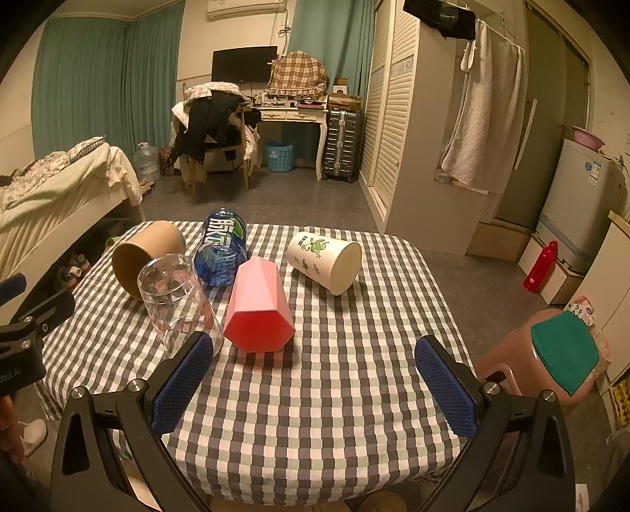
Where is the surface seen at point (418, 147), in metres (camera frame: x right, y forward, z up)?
(0.521, 1.044, 0.591)

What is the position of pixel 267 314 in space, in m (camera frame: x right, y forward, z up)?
(-0.042, 0.208, -0.044)

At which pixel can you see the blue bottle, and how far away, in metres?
[223, 248], 0.273 metres

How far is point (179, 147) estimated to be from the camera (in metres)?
1.489

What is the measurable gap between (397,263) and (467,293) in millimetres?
1047

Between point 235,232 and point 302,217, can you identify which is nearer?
point 235,232

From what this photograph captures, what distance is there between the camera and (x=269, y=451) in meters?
0.154

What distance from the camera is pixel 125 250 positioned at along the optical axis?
0.800ft

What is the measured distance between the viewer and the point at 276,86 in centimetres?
194.9

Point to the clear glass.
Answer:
[177, 303]

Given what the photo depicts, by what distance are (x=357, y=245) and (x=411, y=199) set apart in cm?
108.3

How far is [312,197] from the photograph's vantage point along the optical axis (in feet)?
6.461

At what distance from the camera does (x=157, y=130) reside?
2403 millimetres

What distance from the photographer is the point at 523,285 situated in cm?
124.2

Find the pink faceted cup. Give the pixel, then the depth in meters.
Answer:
(258,311), 0.205 meters

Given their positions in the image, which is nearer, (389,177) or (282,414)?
(282,414)

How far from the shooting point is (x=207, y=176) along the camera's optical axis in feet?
7.353

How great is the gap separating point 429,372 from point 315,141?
264.3cm

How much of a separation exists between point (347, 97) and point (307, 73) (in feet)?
1.818
